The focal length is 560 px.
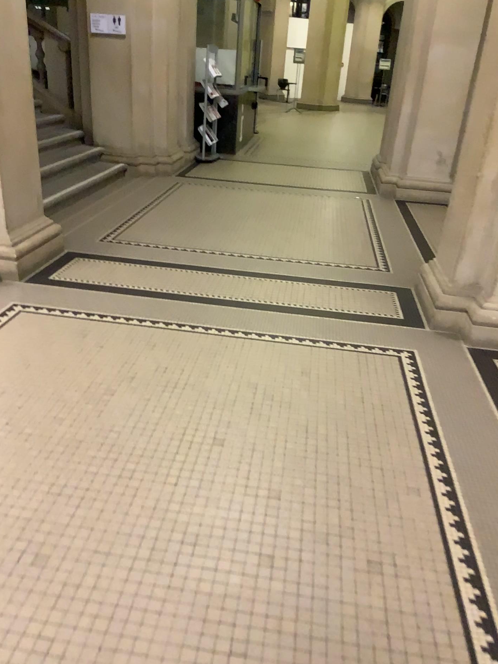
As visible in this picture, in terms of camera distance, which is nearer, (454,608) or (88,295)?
(454,608)

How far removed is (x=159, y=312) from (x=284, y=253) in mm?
1559

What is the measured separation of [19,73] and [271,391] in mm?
2578

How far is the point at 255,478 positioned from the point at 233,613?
59cm

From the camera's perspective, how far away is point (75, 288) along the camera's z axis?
12.3 ft

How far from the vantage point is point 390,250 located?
16.0 feet

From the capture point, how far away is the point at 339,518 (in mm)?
2008

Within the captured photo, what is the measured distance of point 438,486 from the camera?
86.0 inches

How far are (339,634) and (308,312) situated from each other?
228cm

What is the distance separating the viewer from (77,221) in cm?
496

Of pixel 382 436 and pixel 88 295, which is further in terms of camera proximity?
pixel 88 295

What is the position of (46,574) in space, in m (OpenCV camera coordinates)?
(-0.62, 0.73, 1.71)

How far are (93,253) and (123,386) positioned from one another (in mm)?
1988

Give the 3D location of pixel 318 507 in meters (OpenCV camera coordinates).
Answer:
(0.25, 0.64, 2.05)

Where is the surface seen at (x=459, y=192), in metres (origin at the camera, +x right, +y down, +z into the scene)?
(1.29, -0.85, 3.43)

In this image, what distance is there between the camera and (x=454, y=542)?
6.34 feet

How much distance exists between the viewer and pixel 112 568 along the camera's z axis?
1746 millimetres

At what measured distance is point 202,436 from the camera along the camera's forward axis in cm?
239

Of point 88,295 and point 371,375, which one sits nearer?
point 371,375

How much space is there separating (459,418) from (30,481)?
74.5 inches

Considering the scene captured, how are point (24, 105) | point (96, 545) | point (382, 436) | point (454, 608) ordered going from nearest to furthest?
point (454, 608) → point (96, 545) → point (382, 436) → point (24, 105)

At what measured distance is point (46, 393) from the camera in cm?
258

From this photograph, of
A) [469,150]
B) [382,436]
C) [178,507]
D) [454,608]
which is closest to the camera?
[454,608]
